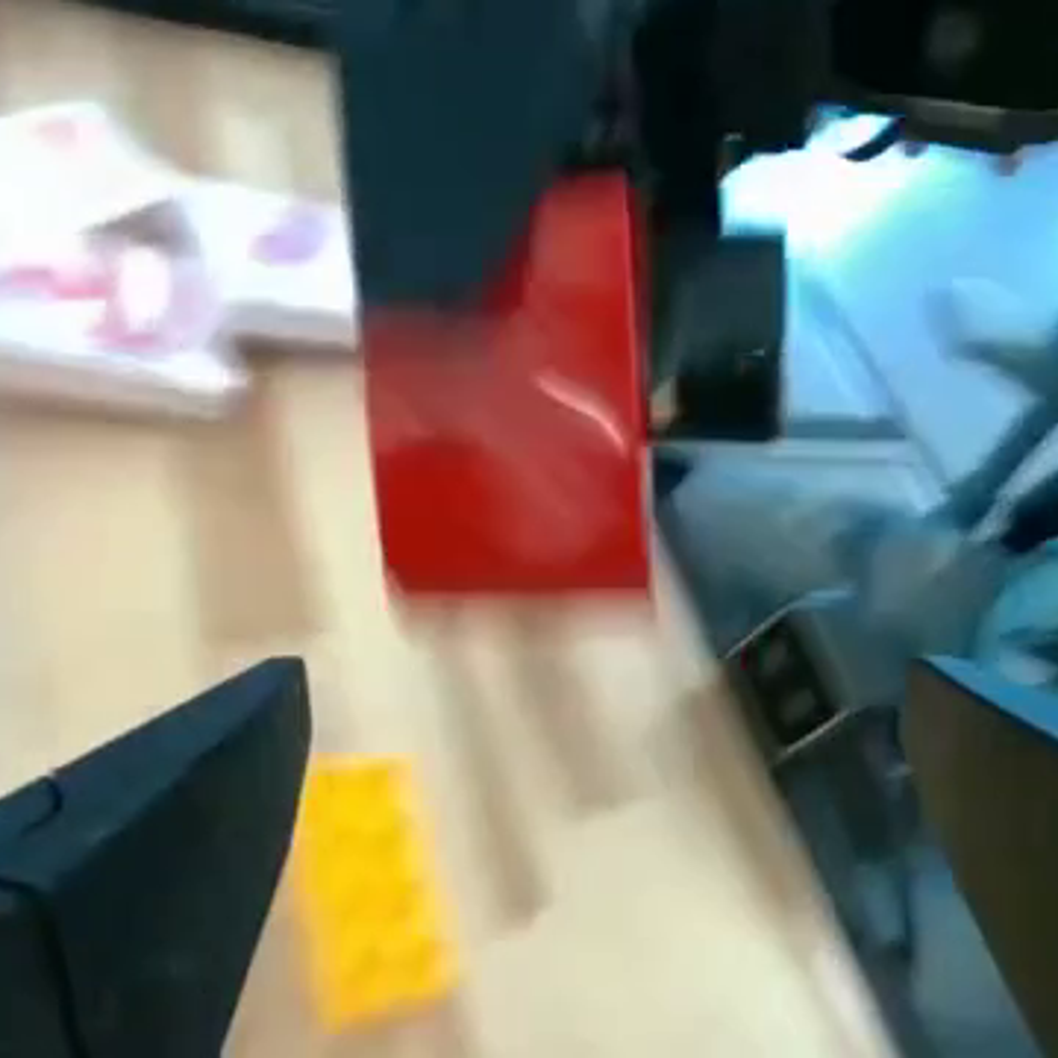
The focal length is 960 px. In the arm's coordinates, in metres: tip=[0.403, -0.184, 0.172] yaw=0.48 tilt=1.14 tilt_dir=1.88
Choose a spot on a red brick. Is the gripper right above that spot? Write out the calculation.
Red brick: pixel (515, 412)
Going straight down, the gripper lands: below the image
Error right in the image ~ -0.021 m
Error up in the image ~ 0.021 m
Image right, in the arm's axes = (cos(yaw), sin(yaw)) = (cos(0.48), sin(0.48)) = (0.887, 0.462)
Image up, in the arm's axes = (-sin(yaw), cos(yaw)) = (-0.462, 0.887)
Move = error right * image right + error up * image up = -0.021 * (0.887, 0.462) + 0.021 * (-0.462, 0.887) = (-0.028, 0.009) m
New position = tip + move = (0.403, -0.184) + (-0.028, 0.009) = (0.375, -0.175) m
Length of the move = sqrt((-0.028)**2 + 0.009**2) = 0.029 m
Lined up (within 0.02 m)? 0.029 >= 0.02, so no
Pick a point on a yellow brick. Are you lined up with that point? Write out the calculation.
Yellow brick: pixel (371, 871)
Going straight down, the gripper lands: below the image
Error right in the image ~ 0.001 m
Error up in the image ~ 0.045 m
Image right, in the arm's axes = (cos(yaw), sin(yaw)) = (cos(0.48), sin(0.48)) = (0.887, 0.462)
Image up, in the arm's axes = (-sin(yaw), cos(yaw)) = (-0.462, 0.887)
Move = error right * image right + error up * image up = 0.001 * (0.887, 0.462) + 0.045 * (-0.462, 0.887) = (-0.020, 0.040) m
New position = tip + move = (0.403, -0.184) + (-0.020, 0.040) = (0.383, -0.144) m
Length of the move = sqrt((-0.020)**2 + 0.040**2) = 0.045 m
Lined up (within 0.02 m)? 0.045 >= 0.02, so no
